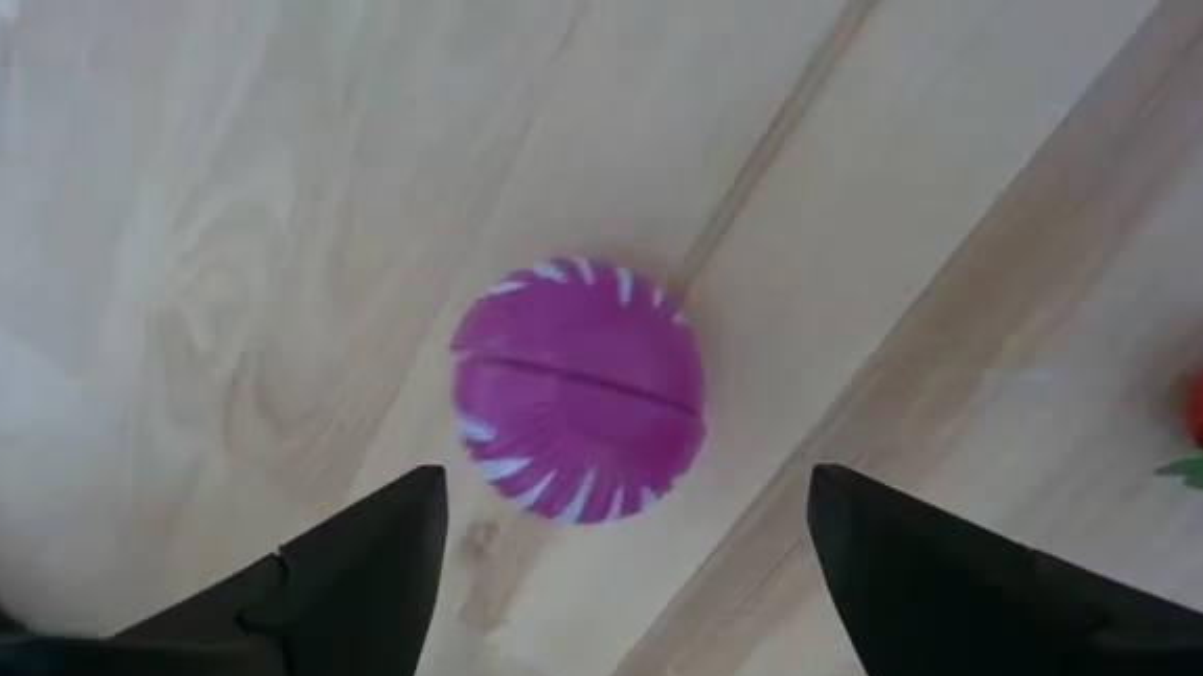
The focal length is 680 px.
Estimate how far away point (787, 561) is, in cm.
17.3
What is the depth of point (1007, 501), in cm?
15.4
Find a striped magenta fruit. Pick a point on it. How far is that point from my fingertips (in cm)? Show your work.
Where the fingertips would meet: pixel (635, 502), depth ≈ 11.0 cm
Striped magenta fruit: pixel (578, 392), depth ≈ 12.8 cm
Ahead = object depth - fingertip depth = 12.8 - 11.0 = 1.8 cm
Right of the fingertips ≈ -0.9 cm
Down from the fingertips ≈ -1.7 cm
Straight-line distance = √(ahead² + right² + down²) = √(1.8² + (-0.9)² + (-1.7)²) = 2.6 cm
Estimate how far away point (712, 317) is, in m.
0.159
